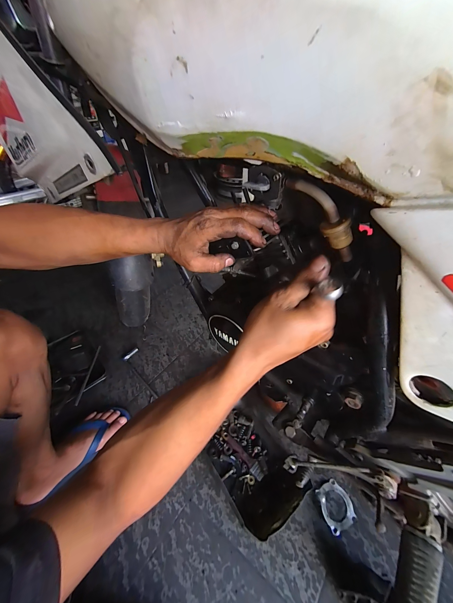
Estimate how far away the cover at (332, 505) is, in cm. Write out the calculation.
Edges: (322, 484), (348, 528)
Actual span ≈ 11.8 cm
Span in the image = √((348 - 322)² + (528 - 484)²) = 51 px
Focal length ≈ 230 px
Depth = focal length × actual span / span in the image = 230 × 11.8 / 51 = 53.2 cm
